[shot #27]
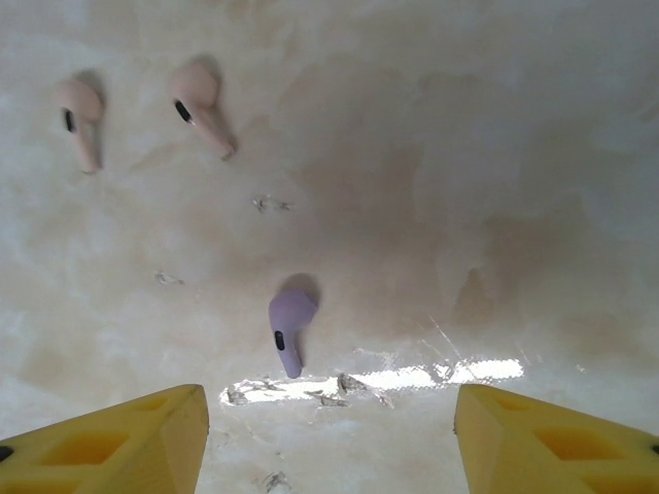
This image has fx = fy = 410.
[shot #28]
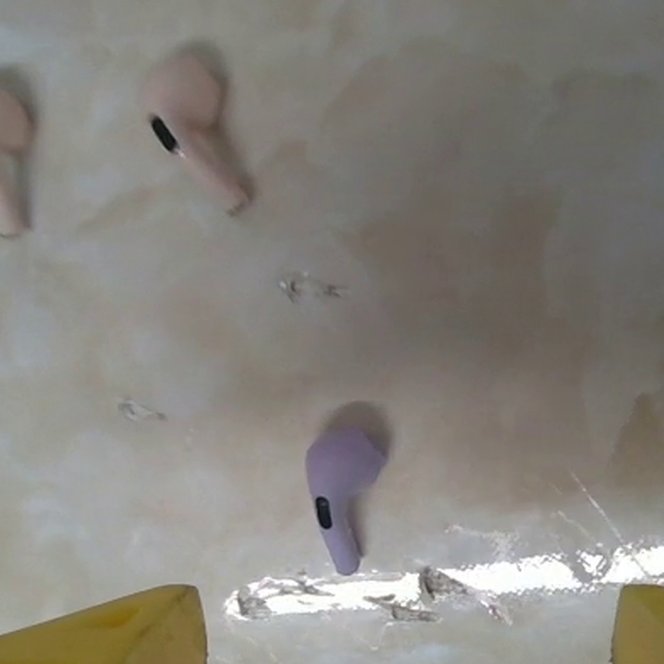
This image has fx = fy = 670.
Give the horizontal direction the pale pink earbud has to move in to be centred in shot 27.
right
